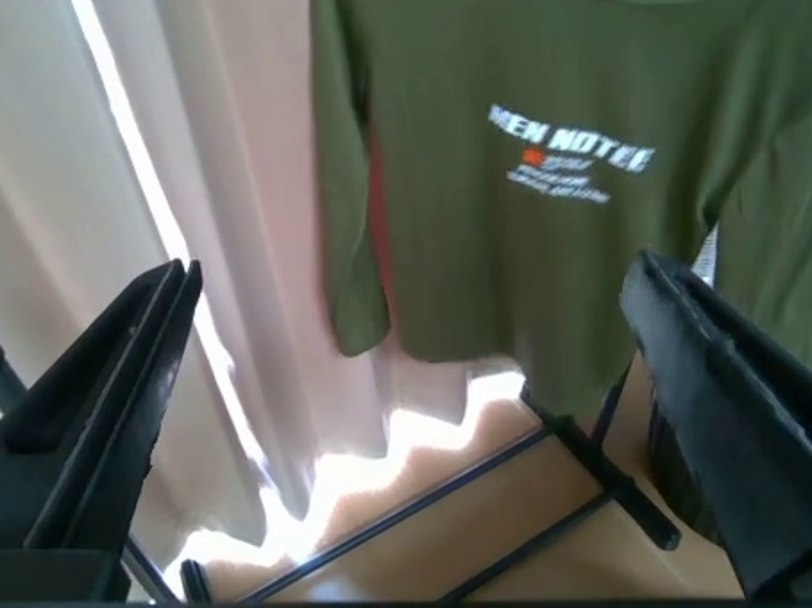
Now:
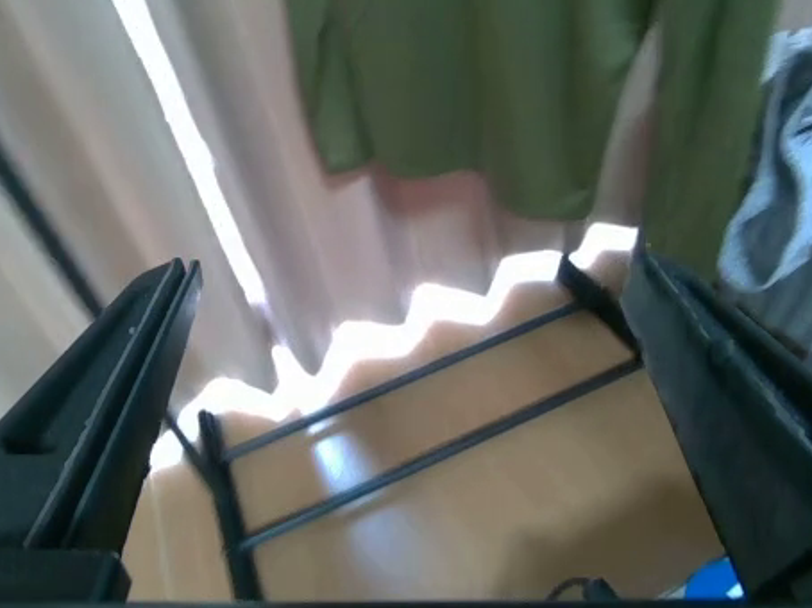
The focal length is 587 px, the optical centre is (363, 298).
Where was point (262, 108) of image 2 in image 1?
[282, 301]
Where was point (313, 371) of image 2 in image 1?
[301, 515]
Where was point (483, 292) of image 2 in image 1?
[458, 422]
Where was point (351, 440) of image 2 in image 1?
[345, 585]
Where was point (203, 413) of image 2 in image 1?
[188, 563]
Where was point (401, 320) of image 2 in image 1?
[384, 453]
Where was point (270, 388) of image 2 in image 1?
[259, 541]
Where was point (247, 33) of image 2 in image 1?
[277, 240]
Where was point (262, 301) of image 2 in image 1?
[260, 463]
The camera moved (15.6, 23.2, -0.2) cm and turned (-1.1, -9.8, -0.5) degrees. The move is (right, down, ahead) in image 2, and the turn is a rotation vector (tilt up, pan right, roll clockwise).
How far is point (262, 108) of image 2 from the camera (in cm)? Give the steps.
Match in image 1: (282, 301)
Lens distortion: small
Without the rotation = (282, 301) rotated by (1.1, 9.8, 0.5) degrees = (383, 289)
Shift in y = 289 - 108 = 181 px
Pixels from centre = 289 - 298 = -9 px
Depth = (focal length · move down - pixels from centre · move ahead) / shift = (587 · 23.2 - (-9) · (-0.2)) / 181 = (13618.4 - 1.8) / 181 = 13616.6 / 181 = 75.2 cm
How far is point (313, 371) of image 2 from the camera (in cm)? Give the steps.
Match in image 1: (301, 515)
Lens distortion: small
Without the rotation = (301, 515) rotated by (1.1, 9.8, 0.5) degrees = (400, 501)
Shift in y = 501 - 371 = 130 px
Pixels from centre = 501 - 298 = 203 px
Depth = (focal length · move down - pixels from centre · move ahead) / shift = (587 · 23.2 - 203 · (-0.2)) / 130 = (13618.4 - (-40.6)) / 130 = 13659 / 130 = 105.1 cm
